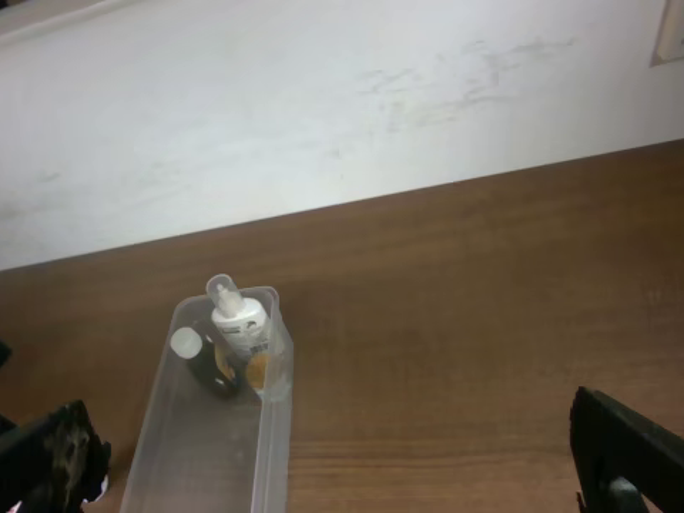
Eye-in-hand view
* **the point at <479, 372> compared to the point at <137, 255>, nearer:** The point at <479, 372>.
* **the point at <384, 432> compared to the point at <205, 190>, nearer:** The point at <384, 432>.
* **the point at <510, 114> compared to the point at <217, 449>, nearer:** The point at <217, 449>.
